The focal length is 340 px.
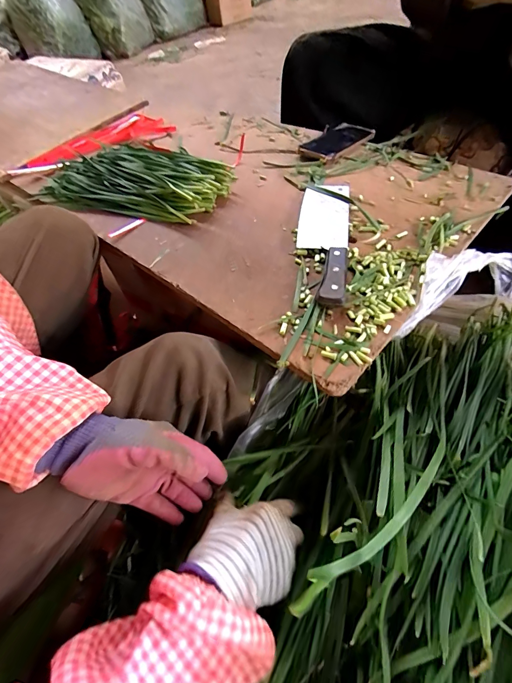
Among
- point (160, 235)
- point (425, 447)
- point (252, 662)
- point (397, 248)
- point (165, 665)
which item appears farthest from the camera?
point (160, 235)

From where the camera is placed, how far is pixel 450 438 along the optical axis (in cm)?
36.9

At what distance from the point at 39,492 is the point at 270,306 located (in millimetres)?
295

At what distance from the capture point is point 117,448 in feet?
0.909

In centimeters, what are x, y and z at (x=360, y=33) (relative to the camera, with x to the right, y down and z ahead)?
(22.3, -65.8, 72.7)

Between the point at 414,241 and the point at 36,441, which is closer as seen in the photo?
the point at 36,441

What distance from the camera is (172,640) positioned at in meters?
0.251

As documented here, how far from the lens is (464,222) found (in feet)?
1.547

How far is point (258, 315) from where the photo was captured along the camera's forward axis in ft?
1.296

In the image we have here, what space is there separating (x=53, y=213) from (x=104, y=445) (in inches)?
14.97

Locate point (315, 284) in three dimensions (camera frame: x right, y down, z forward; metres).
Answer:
(0.073, -0.070, 0.421)

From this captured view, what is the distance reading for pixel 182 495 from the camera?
0.354 metres

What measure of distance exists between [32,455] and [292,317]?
272 millimetres

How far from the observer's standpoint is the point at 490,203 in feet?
1.661

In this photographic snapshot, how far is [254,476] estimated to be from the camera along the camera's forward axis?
1.266 feet

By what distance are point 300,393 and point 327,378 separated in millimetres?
70

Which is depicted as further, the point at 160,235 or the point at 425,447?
the point at 160,235

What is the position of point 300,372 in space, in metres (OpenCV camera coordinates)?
(0.047, 0.032, 0.353)

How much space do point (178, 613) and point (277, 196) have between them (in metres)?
0.549

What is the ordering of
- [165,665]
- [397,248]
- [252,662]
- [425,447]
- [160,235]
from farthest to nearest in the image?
[160,235] → [397,248] → [425,447] → [252,662] → [165,665]

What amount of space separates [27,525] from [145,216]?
0.444m

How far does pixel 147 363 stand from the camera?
36.6 cm
